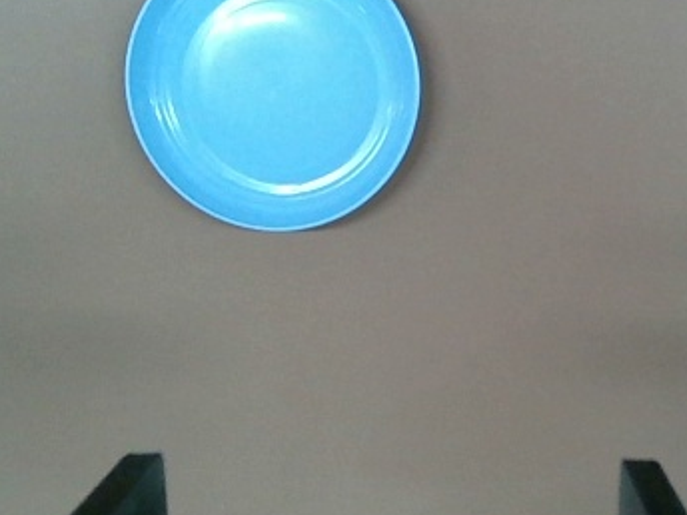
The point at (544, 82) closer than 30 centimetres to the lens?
no
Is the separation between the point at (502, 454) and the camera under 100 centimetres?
yes
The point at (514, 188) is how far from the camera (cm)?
54.4 centimetres
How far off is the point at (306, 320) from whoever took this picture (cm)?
59.1 centimetres
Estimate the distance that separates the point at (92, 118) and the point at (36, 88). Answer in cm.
4.4 centimetres
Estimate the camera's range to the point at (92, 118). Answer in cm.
57.6 centimetres
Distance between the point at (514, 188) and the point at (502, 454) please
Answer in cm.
20.7 centimetres
